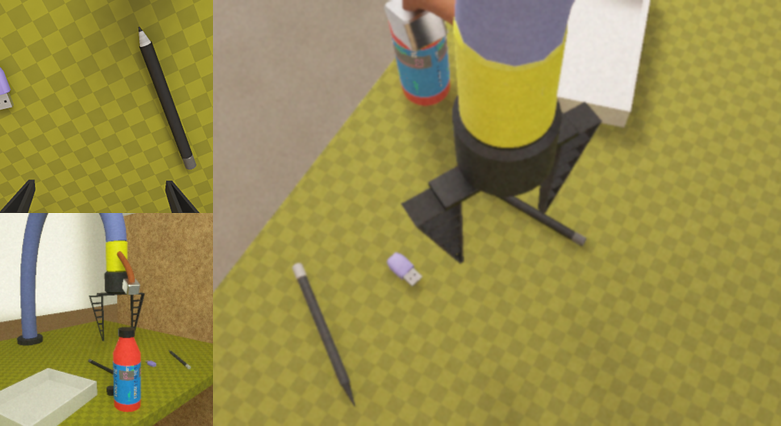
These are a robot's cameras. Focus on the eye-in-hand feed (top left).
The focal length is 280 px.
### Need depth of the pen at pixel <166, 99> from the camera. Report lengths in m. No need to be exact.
~0.21m.

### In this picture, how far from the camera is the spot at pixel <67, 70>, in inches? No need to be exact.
~8in.

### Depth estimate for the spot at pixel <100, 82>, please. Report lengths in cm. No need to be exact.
~21cm.

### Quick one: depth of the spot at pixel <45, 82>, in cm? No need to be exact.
~21cm.

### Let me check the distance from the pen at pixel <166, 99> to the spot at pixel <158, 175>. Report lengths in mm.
~76mm.

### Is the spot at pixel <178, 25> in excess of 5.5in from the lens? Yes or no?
Yes.

